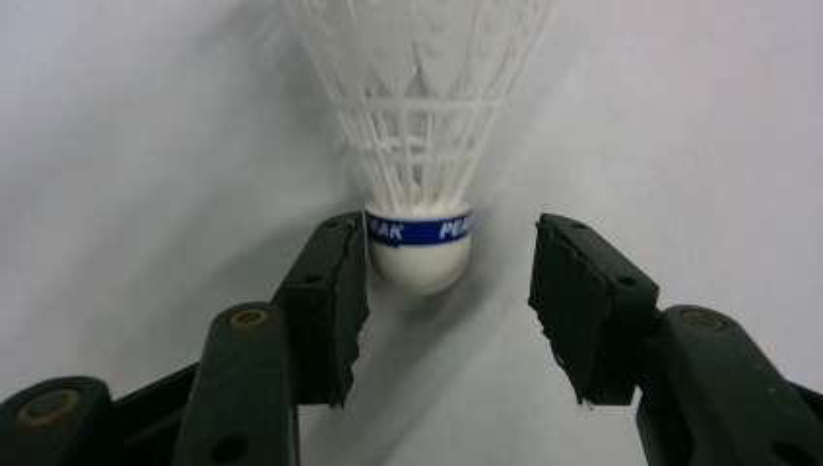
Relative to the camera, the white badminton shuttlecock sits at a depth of 7.9 cm.
